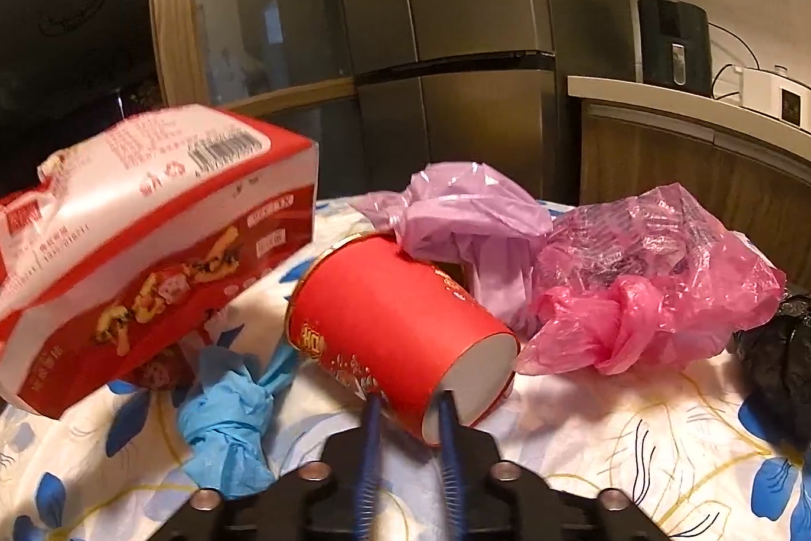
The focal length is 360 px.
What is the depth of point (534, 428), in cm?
13.9
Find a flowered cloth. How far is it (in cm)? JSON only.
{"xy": [680, 472], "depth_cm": 10.4}
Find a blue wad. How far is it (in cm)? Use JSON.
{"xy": [231, 430], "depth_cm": 11.9}
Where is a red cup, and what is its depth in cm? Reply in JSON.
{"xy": [399, 324], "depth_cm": 12.0}
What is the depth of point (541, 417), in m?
0.143
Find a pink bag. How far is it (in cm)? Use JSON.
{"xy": [650, 277], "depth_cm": 12.1}
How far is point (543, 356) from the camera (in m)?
0.109
